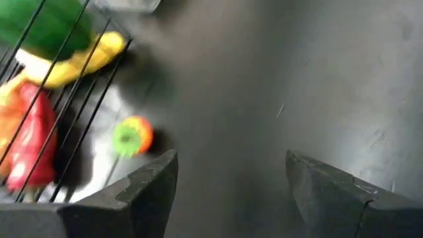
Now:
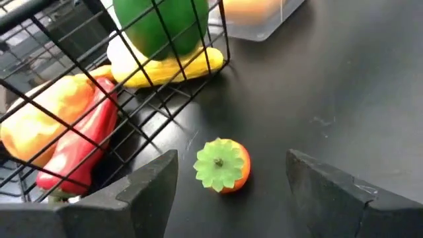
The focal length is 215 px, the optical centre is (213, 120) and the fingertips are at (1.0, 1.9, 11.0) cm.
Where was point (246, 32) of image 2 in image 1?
[137, 4]
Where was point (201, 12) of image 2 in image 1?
[76, 13]
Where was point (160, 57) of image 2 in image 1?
[61, 58]
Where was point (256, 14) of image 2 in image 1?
out of view
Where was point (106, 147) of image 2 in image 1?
[54, 143]
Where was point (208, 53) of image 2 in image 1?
[104, 43]
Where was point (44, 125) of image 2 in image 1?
out of view
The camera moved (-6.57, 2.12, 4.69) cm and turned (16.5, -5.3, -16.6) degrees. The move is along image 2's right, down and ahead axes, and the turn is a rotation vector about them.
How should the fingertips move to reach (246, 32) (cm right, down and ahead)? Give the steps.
Same point in image 1: (137, 4)
Lens distortion: small
With the camera's turn undone = (137, 4) rotated by (-16.5, 5.3, 16.6) degrees = (189, 64)
Disparity in x = 189 − 246 = -57 px
Pixels from centre = 189 − 213 = -24 px
Depth = (focal length × move right − pixels from centre × move ahead) / disparity = (215 × (-6.57) − (-24) × 4.69) / (-57) = (-1412.55 − (-112.56)) / (-57) = -1299.99 / (-57) = 22.8 cm
Right of the camera ≈ 3.6 cm
Down from the camera ≈ -9.5 cm
Offset = (right, down, depth) − fingertips = (3.6, -9.5, 22.8) − (1.0, 1.9, 11.0) = (2.6, -11.4, 11.8) cm
Between the fingers? no
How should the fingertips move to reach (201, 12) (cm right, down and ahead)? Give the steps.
Same point in image 1: (76, 13)
Lens distortion: small
With the camera's turn undone = (76, 13) rotated by (-16.5, 5.3, 16.6) degrees = (137, 59)
Disparity in x = 137 − 201 = -64 px
Pixels from centre = 137 − 213 = -76 px
Depth = (focal length × move right − pixels from centre × move ahead) / disparity = (215 × (-6.57) − (-76) × 4.69) / (-64) = (-1412.55 − (-356.44)) / (-64) = -1056.11 / (-64) = 16.5 cm
Right of the camera ≈ -0.9 cm
Down from the camera ≈ -8.5 cm
Offset = (right, down, depth) − fingertips = (-0.9, -8.5, 16.5) − (1.0, 1.9, 11.0) = (-1.9, -10.4, 5.5) cm
Between the fingers? no
